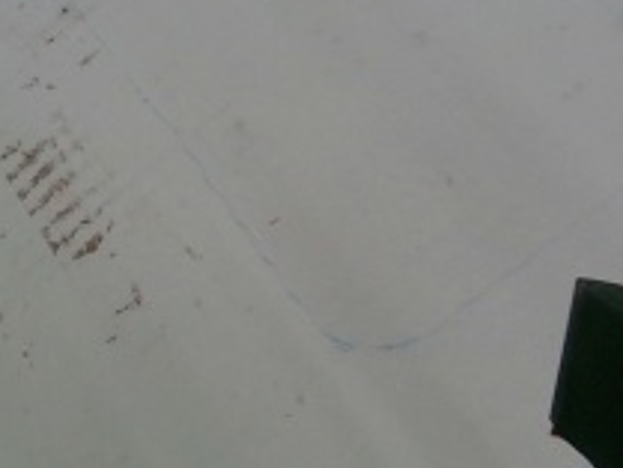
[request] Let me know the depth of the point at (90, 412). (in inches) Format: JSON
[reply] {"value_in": 10.5}
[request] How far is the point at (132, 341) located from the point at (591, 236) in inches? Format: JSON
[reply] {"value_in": 7.6}
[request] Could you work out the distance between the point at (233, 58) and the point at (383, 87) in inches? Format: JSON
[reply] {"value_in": 2.7}
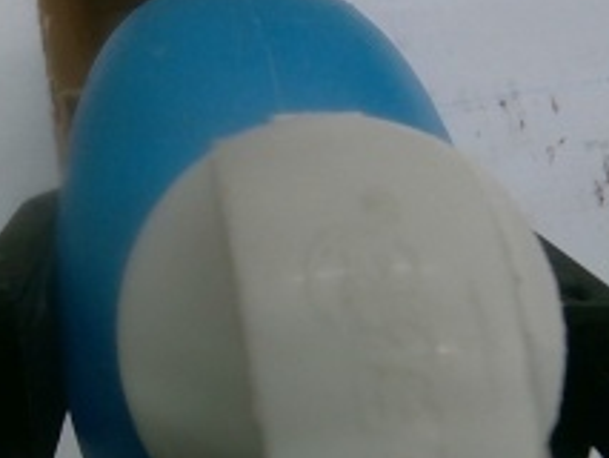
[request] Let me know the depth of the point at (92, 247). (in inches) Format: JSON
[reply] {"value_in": 2.9}
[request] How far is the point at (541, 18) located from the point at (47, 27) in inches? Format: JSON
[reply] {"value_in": 12.7}
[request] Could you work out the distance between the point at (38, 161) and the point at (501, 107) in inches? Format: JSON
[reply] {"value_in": 11.3}
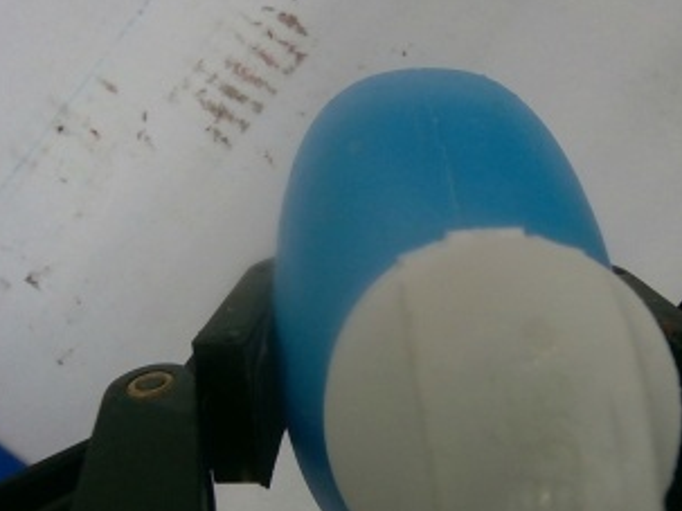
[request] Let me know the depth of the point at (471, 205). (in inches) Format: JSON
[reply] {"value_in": 2.9}
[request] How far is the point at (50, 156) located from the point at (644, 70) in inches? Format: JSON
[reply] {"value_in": 11.8}
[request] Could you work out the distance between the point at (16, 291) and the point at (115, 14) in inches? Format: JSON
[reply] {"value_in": 5.7}
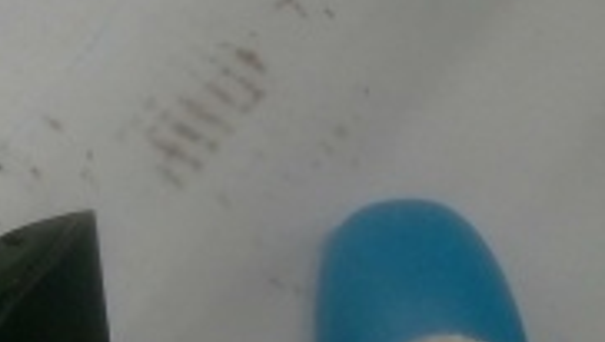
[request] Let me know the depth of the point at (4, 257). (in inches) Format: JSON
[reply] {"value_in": 3.4}
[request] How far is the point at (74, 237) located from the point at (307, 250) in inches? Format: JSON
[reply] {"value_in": 9.6}
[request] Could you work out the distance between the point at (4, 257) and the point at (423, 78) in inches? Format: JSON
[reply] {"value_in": 11.0}
